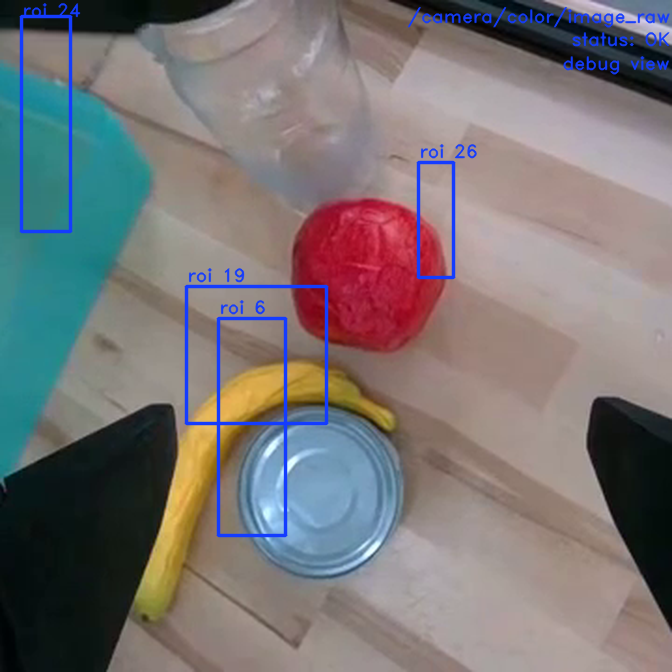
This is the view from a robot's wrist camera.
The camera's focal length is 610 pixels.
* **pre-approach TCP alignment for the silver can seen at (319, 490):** Left 2cm / down 13cm
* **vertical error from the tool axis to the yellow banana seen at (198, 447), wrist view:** Down 12cm
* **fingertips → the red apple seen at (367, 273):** 17cm
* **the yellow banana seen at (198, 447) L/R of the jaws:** Left
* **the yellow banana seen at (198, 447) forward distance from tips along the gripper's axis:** 19cm
